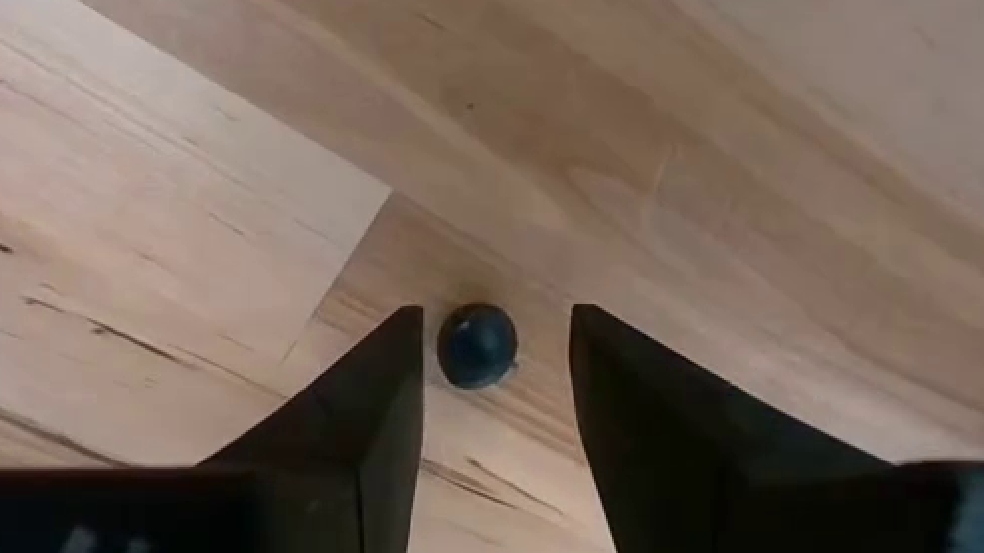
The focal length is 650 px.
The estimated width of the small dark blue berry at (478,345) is 15mm.
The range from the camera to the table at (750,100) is 107mm.
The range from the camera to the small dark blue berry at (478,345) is 118mm.
